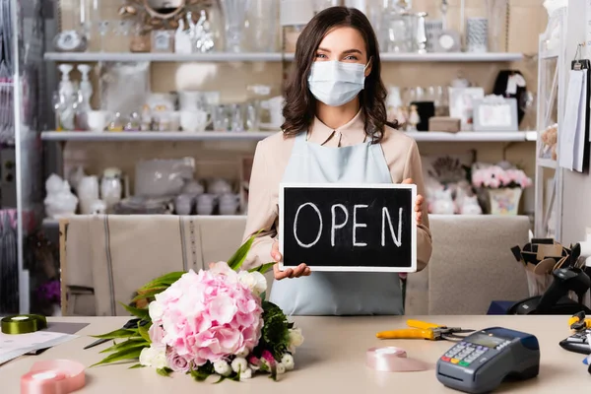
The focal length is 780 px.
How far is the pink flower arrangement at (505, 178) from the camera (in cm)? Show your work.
Opposite edges: (471, 178), (531, 179)
Actual size parallel to the image plane ≈ 32.7 cm
Size in the image = √((531 − 471)² + (179 − 178)²) = 60 px
Distance = focal length × actual size ÷ size in the image = 780 × 32.7 ÷ 60 = 425.1 cm
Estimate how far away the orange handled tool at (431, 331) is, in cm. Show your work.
Opposite edges: (380, 331), (468, 333)
Actual size parallel to the image plane ≈ 18.9 cm
Size in the image = √((468 − 380)² + (333 − 331)²) = 88 px
Distance = focal length × actual size ÷ size in the image = 780 × 18.9 ÷ 88 = 167.5 cm
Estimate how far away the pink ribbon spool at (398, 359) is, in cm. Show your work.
Opposite edges: (367, 363), (429, 364)
Actual size parallel to the image plane ≈ 11.6 cm
Size in the image = √((429 − 367)² + (364 − 363)²) = 62 px
Distance = focal length × actual size ÷ size in the image = 780 × 11.6 ÷ 62 = 145.9 cm
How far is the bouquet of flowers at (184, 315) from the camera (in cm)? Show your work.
Opposite edges: (94, 335), (303, 335)
Actual size parallel to the image plane ≈ 37.7 cm
Size in the image = 303 − 94 = 209 px
Distance = focal length × actual size ÷ size in the image = 780 × 37.7 ÷ 209 = 140.7 cm
